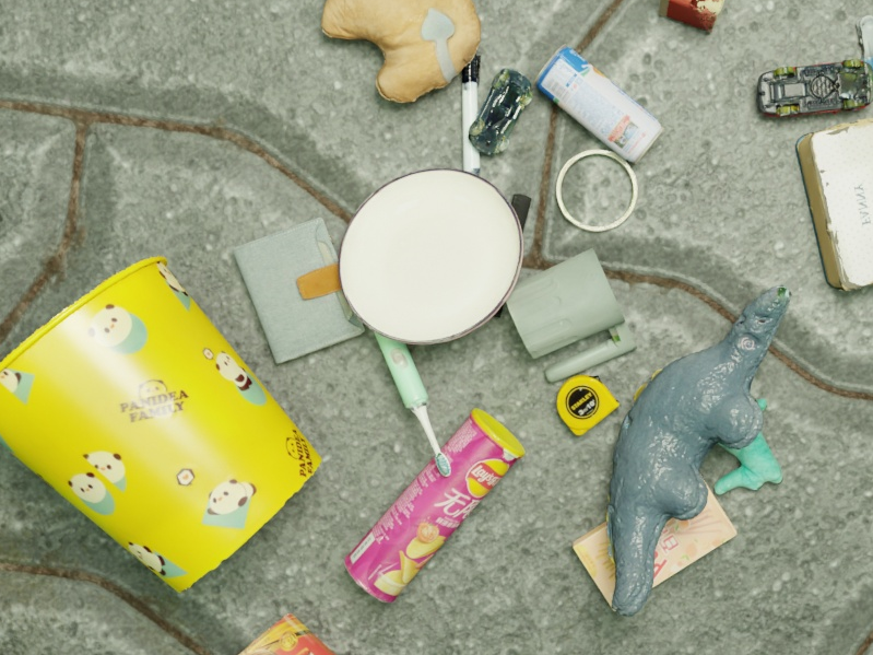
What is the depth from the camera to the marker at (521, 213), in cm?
105.4
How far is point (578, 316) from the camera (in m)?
0.99
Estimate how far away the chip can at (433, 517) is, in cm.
104.5
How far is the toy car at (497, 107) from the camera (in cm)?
103.6
